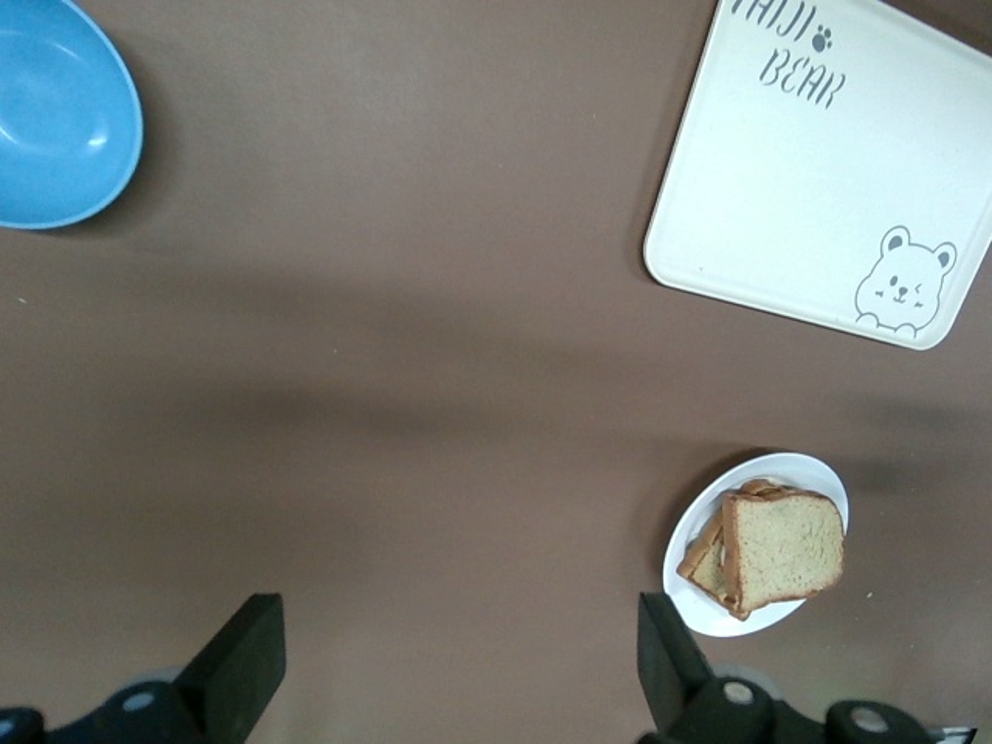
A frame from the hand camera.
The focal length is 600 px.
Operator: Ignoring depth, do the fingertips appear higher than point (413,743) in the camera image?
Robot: yes
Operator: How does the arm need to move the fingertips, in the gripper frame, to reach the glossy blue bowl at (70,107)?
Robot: 25.5 cm left; 21.1 cm up; 22.1 cm forward
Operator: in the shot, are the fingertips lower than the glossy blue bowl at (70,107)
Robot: yes
